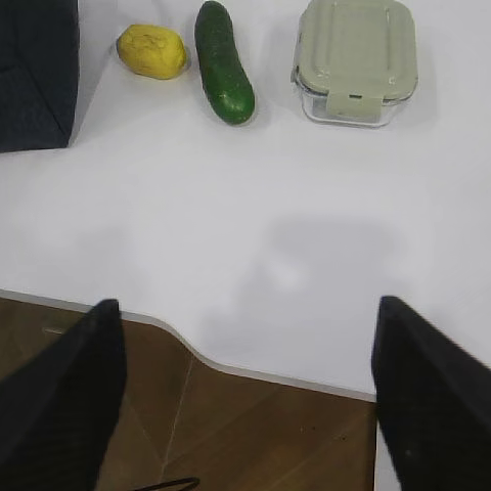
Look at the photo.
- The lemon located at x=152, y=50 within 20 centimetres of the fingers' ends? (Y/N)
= N
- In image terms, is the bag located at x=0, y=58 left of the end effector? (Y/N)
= Y
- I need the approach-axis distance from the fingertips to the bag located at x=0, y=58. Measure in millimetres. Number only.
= 288
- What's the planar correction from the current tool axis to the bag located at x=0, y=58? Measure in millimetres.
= left 172, up 33
